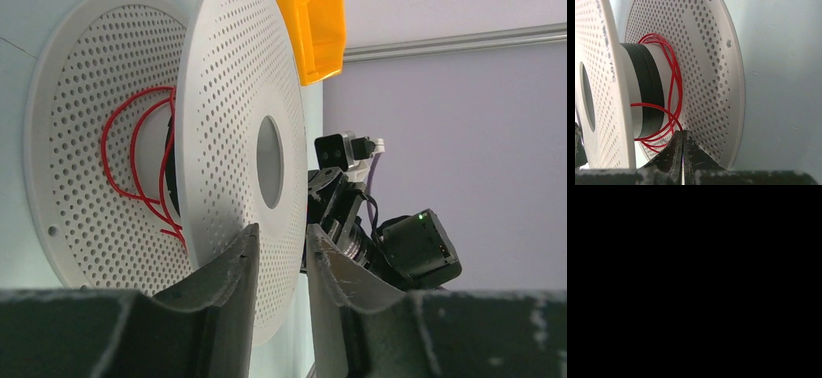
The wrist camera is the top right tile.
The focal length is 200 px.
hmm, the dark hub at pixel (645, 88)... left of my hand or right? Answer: left
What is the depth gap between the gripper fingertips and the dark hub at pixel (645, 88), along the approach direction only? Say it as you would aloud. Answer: twenty-five millimetres
